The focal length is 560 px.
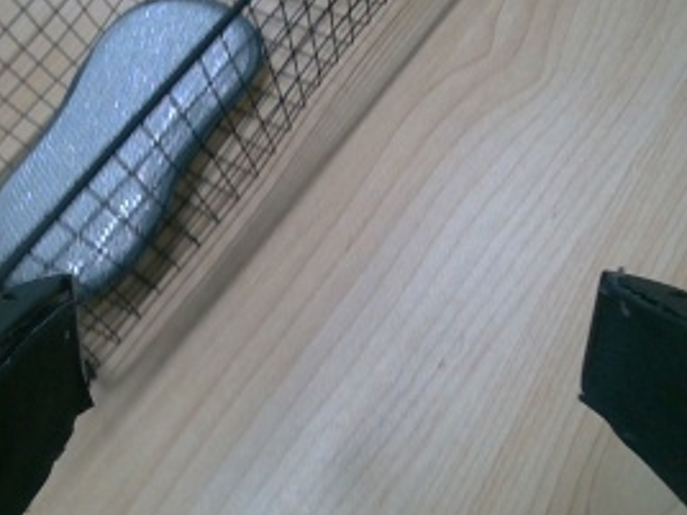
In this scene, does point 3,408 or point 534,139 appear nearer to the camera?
point 3,408

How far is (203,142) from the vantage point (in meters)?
0.25

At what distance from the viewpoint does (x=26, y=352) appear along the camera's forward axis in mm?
68

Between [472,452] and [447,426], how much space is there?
0.01 m

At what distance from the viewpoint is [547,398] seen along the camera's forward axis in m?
0.20

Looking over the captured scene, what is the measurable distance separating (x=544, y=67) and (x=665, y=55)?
4.4 centimetres

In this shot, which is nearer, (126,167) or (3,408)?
(3,408)

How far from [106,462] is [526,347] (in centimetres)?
16.9

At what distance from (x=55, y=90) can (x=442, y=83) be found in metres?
0.21

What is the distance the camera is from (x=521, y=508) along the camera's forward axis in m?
0.19

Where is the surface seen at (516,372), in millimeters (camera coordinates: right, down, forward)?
(60, 40, 203)

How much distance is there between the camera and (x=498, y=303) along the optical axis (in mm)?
213

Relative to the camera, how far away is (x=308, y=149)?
9.89 inches

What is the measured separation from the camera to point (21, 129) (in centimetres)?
29.5

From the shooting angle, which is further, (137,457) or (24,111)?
(24,111)

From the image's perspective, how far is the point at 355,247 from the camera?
230mm

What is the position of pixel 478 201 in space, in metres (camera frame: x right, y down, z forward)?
(0.052, -0.022, 0.229)
